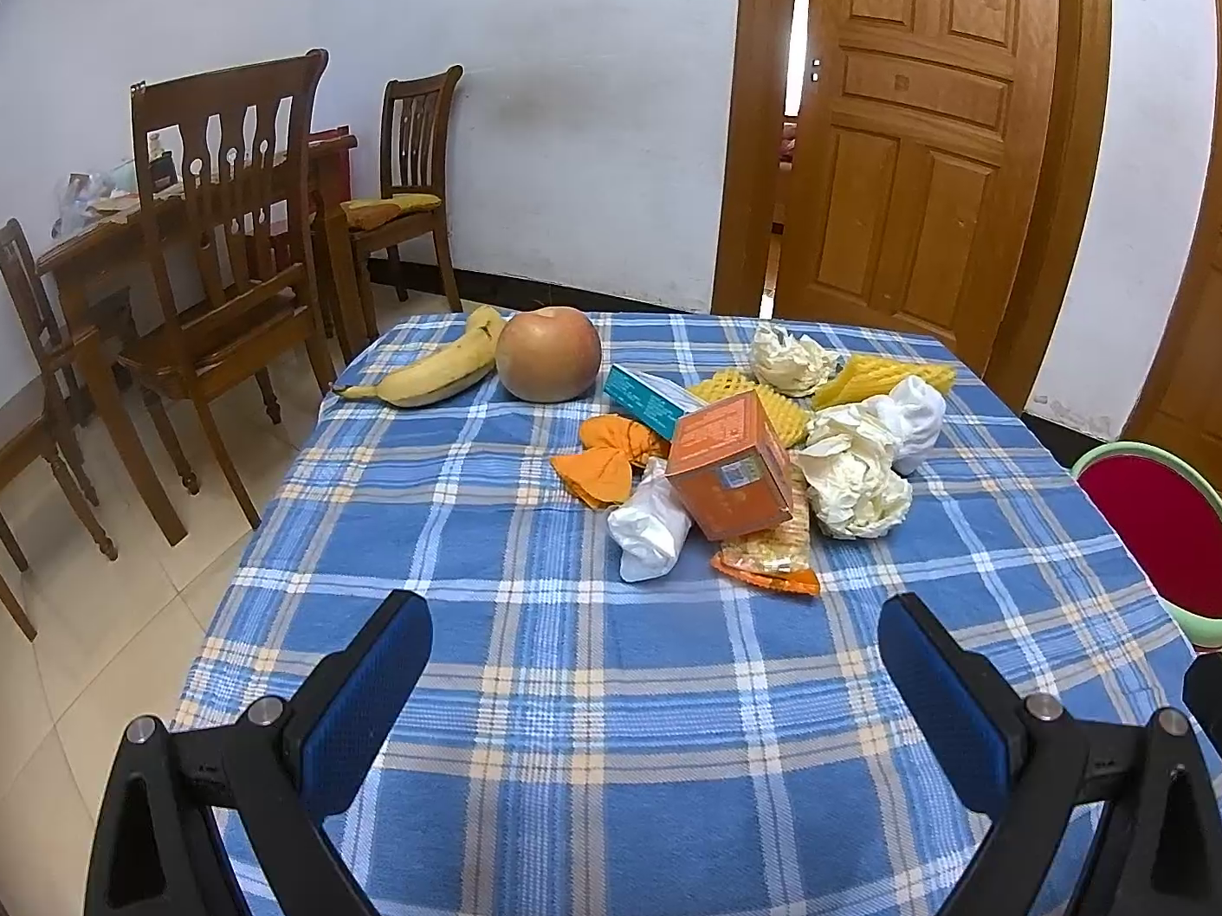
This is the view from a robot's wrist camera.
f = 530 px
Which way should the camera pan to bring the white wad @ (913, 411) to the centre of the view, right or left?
right
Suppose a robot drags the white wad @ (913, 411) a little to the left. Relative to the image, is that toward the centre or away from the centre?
toward the centre
